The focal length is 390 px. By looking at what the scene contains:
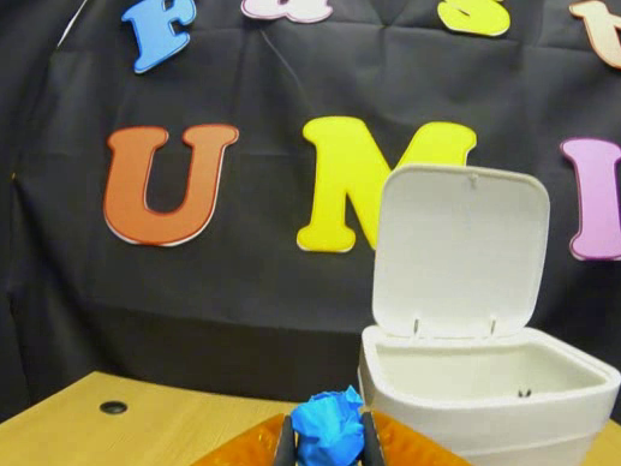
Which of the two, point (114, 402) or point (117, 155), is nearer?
point (114, 402)

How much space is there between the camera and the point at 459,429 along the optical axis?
0.593ft

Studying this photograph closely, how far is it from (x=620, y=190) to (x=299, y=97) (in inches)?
28.75

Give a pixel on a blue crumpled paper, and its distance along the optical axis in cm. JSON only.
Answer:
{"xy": [327, 432], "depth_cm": 11.8}

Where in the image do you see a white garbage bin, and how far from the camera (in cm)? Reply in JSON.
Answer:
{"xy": [487, 406], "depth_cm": 17.9}

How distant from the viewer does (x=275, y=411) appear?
649 millimetres

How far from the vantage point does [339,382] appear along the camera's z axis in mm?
703

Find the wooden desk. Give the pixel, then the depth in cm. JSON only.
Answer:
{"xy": [72, 460], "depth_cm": 36.9}

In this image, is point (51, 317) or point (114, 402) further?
point (51, 317)

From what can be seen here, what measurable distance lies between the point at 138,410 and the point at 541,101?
42.75 inches

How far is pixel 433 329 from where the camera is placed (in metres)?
0.369

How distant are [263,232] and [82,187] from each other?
42.1 centimetres

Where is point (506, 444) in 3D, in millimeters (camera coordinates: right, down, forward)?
(119, 146, 178)

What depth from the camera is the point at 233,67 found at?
0.758m

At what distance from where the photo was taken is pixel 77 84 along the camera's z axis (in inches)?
29.05

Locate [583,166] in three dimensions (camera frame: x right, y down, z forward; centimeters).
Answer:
(56.7, -17.2, 65.0)

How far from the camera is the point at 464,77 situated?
0.733 metres

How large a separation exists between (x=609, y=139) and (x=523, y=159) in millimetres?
242

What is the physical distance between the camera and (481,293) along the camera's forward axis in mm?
364
